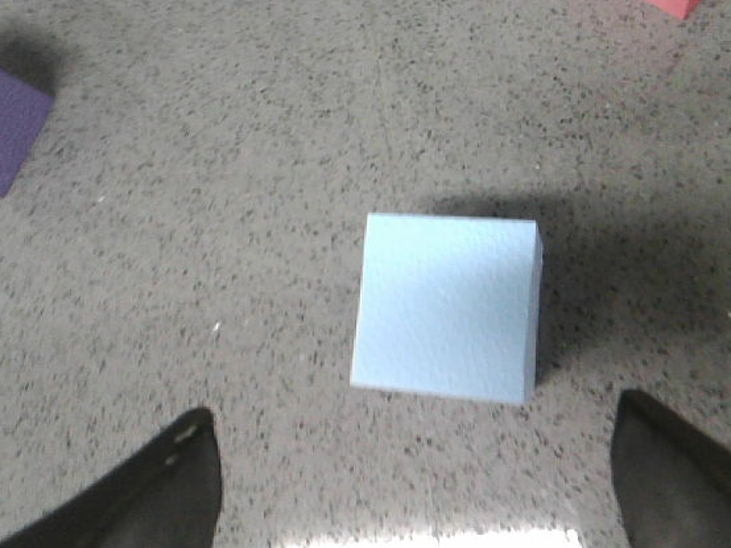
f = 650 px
Compared with the pebbly-textured sky-blue foam cube at <450, 283>, does the purple cube at <20, 107> need the focus ring turned more toward minimum focus?
no

If a tool must reach the pebbly-textured sky-blue foam cube at <450, 283> from the side facing the purple cube at <20, 107>, is that left or right, from the camera's view?
left

After spinning the image half a turn, is the purple cube at <20, 107> on the left-hand side?
no

If the two objects were slid sideways until they lined up along the camera's line of sight, which would block the other from view, the pebbly-textured sky-blue foam cube at <450, 283> or the purple cube at <20, 107>?
the pebbly-textured sky-blue foam cube

